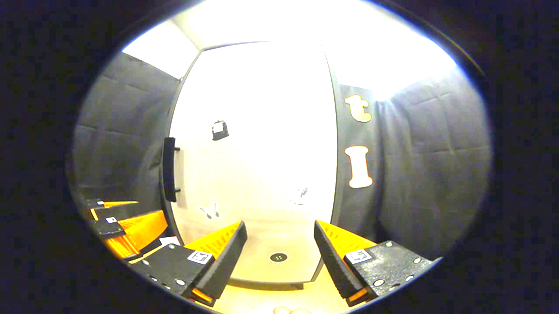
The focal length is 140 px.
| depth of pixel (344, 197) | 0.949 m |
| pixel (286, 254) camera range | 0.259 m |
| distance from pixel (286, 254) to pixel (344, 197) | 0.839 m |
